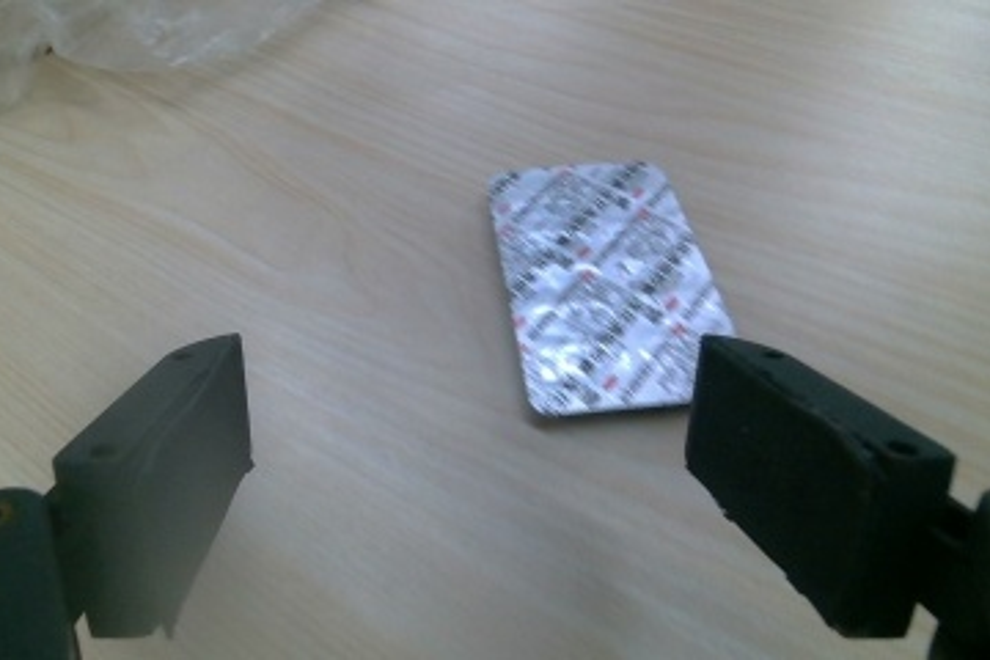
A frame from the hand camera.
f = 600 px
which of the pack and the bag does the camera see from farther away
bag
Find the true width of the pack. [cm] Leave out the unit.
5.8
